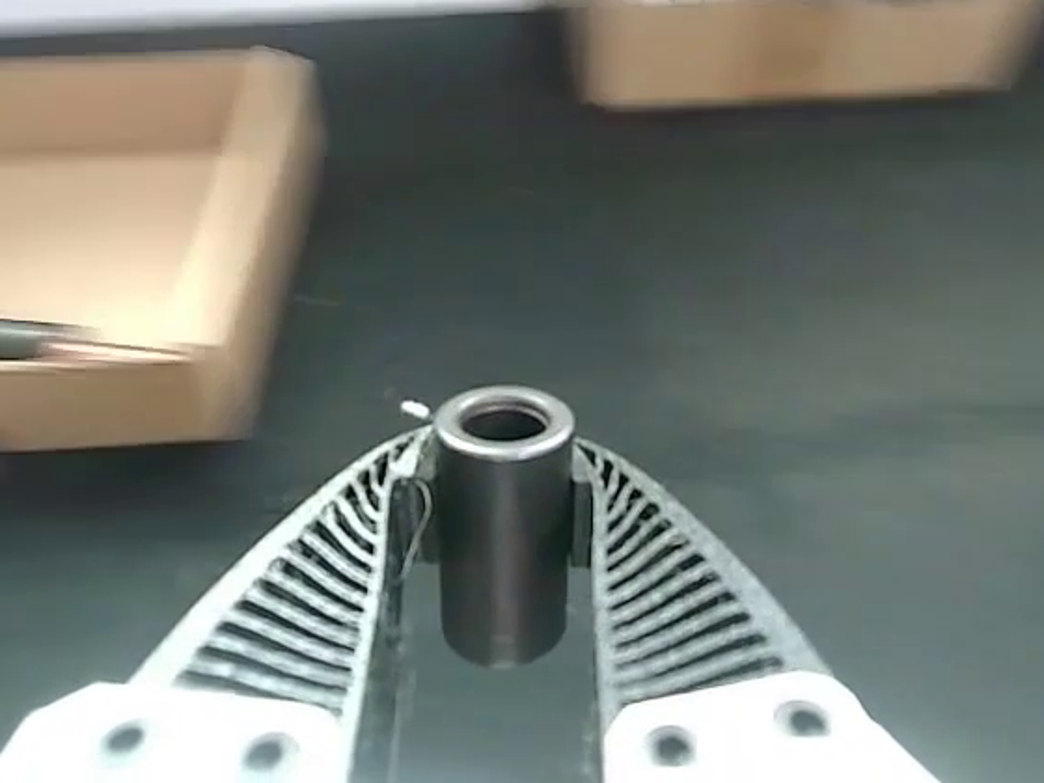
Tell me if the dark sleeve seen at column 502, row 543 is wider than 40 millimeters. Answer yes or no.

no

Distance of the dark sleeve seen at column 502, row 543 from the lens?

119 millimeters

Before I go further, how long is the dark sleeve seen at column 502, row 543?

42 millimeters

